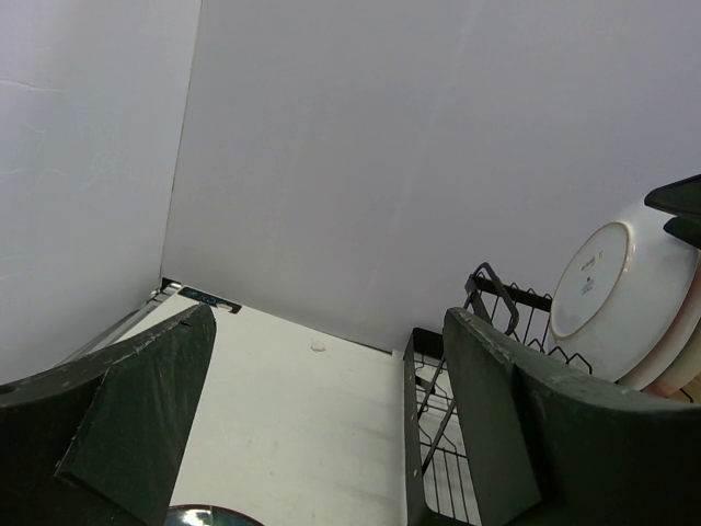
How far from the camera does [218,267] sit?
0.786 meters

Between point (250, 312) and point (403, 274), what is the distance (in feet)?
0.920

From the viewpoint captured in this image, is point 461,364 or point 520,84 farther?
point 520,84

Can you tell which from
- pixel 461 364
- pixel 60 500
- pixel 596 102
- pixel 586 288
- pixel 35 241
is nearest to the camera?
pixel 60 500

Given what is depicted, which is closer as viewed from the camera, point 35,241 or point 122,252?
point 35,241

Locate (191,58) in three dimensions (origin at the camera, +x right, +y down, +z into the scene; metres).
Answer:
(-0.232, -0.320, 0.655)

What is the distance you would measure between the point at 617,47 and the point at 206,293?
2.475ft

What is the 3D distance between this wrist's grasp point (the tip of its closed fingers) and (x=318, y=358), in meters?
0.569

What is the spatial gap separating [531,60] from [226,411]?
648 mm

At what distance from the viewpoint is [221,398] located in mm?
559

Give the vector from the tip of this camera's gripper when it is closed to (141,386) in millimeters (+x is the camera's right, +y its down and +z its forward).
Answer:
(-41, 11, -51)

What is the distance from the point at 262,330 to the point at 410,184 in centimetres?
34.6

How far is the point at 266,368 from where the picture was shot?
640 mm

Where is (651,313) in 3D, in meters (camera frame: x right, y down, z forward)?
(0.243, 0.037, 0.334)

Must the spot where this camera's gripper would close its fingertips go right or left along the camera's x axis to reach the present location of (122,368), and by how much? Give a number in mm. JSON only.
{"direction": "left", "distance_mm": 41}

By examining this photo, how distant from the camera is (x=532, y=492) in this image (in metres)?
0.078

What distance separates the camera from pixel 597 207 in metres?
0.687

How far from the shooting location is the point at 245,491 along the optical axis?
17.69 inches

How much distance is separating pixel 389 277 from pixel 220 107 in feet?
1.306

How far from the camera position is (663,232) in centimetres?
34.4

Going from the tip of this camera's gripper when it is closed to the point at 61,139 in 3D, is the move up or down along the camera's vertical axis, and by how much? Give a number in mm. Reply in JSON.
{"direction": "up", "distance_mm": 153}

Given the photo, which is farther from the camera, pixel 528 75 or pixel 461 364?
pixel 528 75

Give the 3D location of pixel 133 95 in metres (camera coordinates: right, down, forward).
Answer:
(-0.268, -0.220, 0.547)

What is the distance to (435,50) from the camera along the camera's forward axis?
628 mm

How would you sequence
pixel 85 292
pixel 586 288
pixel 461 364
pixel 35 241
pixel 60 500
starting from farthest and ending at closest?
pixel 85 292, pixel 35 241, pixel 586 288, pixel 461 364, pixel 60 500

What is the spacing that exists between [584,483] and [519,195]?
0.694 m

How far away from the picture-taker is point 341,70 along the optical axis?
649 millimetres
